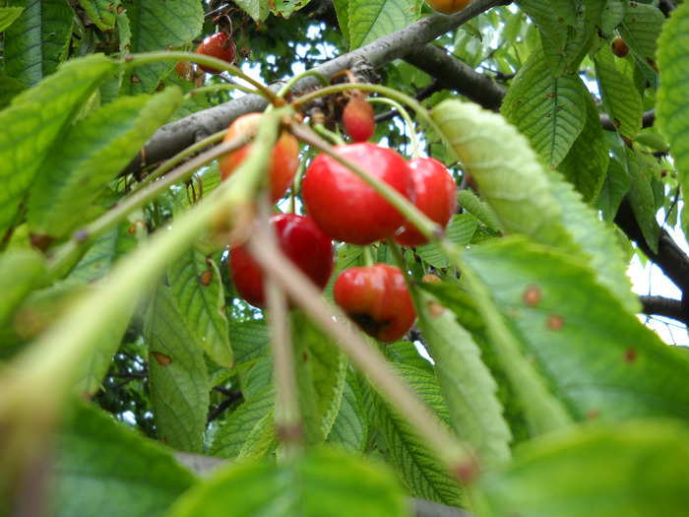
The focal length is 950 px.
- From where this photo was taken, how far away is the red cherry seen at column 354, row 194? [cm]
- 16.5 centimetres
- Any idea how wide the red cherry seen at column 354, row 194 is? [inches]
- 0.7 inches
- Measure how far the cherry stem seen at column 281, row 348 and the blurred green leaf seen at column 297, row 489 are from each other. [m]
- 0.018 metres
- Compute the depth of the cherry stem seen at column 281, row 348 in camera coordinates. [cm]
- 12.5 centimetres
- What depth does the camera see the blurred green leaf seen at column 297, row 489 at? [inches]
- 4.8 inches
